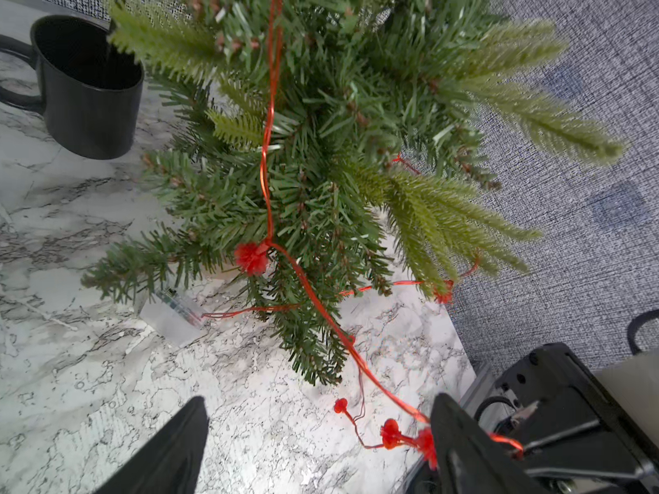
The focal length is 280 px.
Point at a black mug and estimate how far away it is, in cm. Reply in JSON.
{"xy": [89, 94], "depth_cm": 24.3}
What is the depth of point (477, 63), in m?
0.134
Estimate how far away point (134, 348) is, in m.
0.269
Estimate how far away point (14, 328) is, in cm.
22.6
